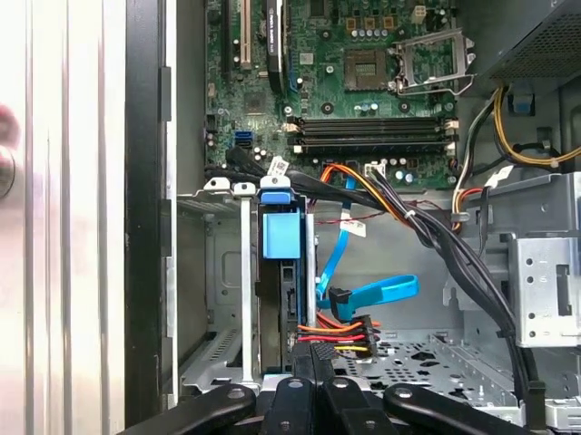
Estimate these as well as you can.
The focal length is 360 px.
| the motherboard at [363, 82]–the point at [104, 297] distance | 341 mm. |
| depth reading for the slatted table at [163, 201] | Slatted table not found. |
